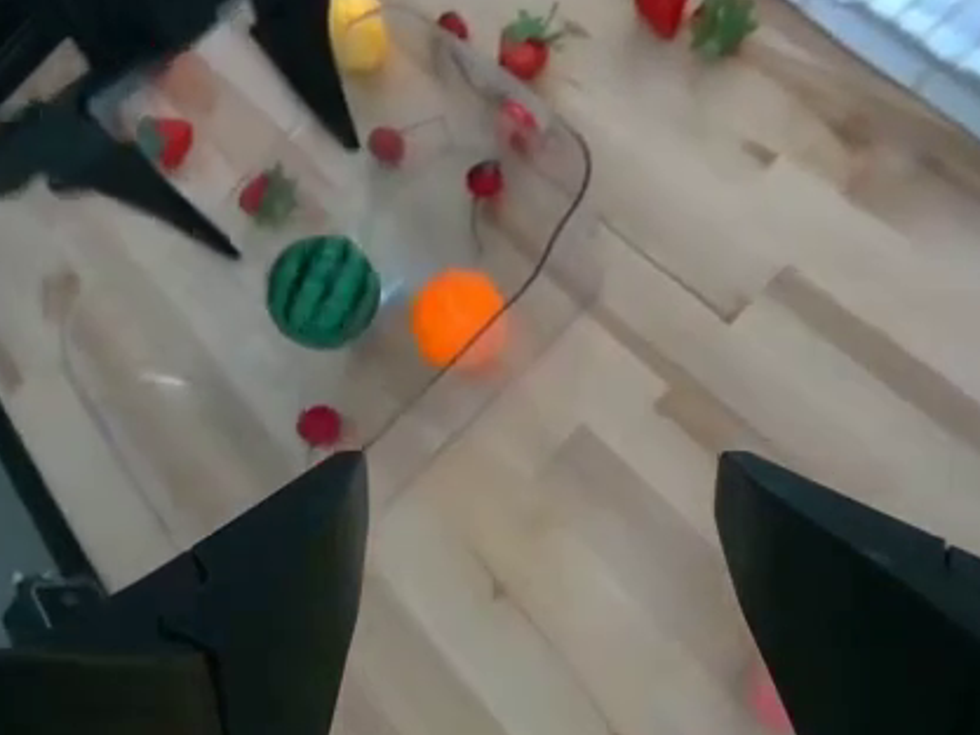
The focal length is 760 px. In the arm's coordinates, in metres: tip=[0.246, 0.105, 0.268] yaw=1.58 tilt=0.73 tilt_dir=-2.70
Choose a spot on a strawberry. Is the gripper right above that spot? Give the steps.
Strawberry: pixel (725, 24)
Going straight down, the gripper lands at: (716, 553)
Error right in the picture ≈ 0.028 m
Error up in the picture ≈ 0.278 m
Picture right, in the arm's axes = (cos(yaw), sin(yaw)) = (cos(1.58), sin(1.58)) = (-0.009, 1.000)
Picture up, in the arm's axes = (-sin(yaw), cos(yaw)) = (-1.000, -0.009)
Move = error right · picture right + error up · picture up = 0.028 · (-0.009, 1.000) + 0.278 · (-1.000, -0.009) = (-0.278, 0.025) m
Target = tip + move = (0.246, 0.105) + (-0.278, 0.025) = (-0.032, 0.130) m
Distance to move = √((-0.278)² + 0.025²) = 0.279 m
Lined up (within 0.02 m)? 0.279 ≥ 0.02, so no
